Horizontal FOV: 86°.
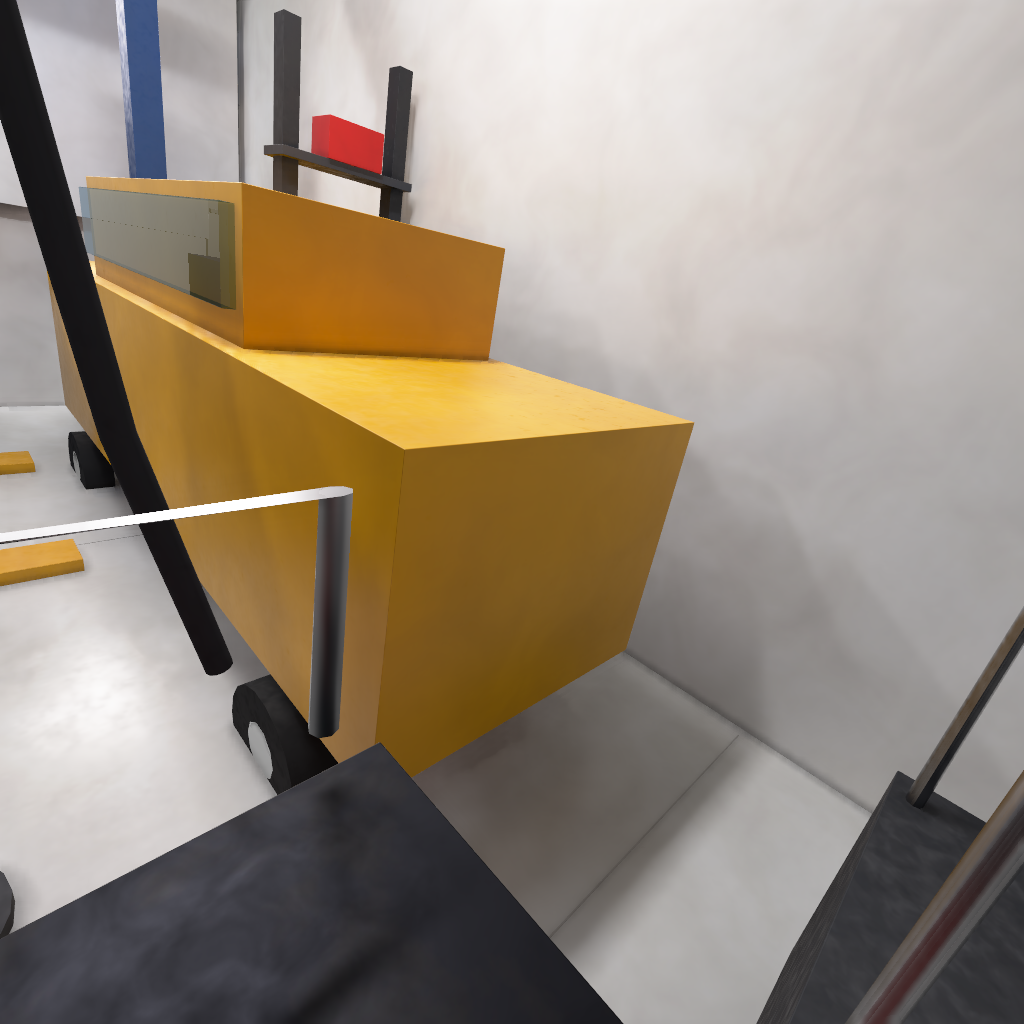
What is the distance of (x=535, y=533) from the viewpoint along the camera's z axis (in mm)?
1359

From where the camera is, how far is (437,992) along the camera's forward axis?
40.8 cm

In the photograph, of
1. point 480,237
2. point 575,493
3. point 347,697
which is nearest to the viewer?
point 347,697

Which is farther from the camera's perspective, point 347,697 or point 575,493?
point 575,493

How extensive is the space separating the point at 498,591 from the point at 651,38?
214.7 cm

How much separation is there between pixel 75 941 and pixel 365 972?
8.25 inches

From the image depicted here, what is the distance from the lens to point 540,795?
1767 mm

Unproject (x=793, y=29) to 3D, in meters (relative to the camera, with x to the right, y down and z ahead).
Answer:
(0.885, -1.517, 1.731)

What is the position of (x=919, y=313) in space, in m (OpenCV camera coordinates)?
(1.202, -0.586, 1.624)

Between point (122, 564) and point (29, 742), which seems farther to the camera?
point (122, 564)

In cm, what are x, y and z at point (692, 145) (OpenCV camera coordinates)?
(65.6, -133.3, 200.2)

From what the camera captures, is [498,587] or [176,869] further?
[498,587]

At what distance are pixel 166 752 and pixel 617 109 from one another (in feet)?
9.19

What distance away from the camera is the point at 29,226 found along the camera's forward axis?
12.665ft

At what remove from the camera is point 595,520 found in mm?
1541

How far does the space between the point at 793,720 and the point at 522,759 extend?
1.04 meters

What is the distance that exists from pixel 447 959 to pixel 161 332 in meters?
2.06

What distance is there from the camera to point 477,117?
269.3cm

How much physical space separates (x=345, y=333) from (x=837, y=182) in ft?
5.29

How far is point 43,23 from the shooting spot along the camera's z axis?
3474 millimetres

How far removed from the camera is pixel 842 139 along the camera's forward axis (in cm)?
168.8

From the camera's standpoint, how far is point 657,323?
220.5 centimetres

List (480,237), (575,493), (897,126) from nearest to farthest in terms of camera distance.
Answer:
1. (575,493)
2. (897,126)
3. (480,237)
